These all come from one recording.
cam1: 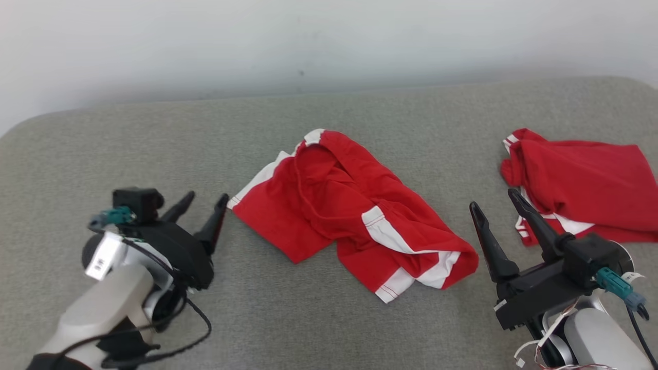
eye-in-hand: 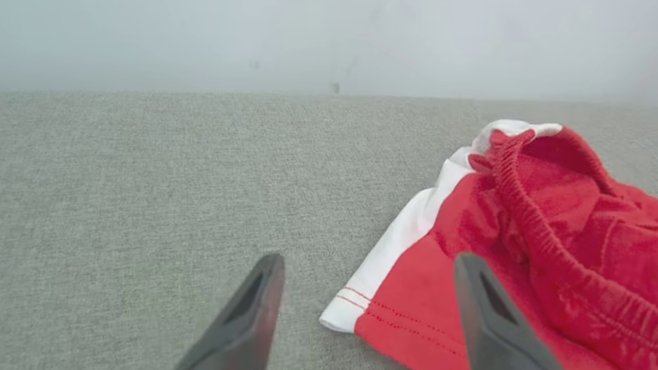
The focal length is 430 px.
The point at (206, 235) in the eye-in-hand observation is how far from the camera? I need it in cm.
approx. 20.0 cm

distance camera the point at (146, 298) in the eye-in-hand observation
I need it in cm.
approx. 17.3 cm

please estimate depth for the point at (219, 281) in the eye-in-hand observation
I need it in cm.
approx. 18.2 cm

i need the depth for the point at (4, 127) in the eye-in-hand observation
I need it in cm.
approx. 24.7 cm

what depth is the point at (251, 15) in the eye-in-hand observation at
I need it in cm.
approx. 43.2 cm

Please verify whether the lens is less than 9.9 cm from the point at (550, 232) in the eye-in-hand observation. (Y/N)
N

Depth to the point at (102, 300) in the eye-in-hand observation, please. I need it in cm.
approx. 17.0 cm

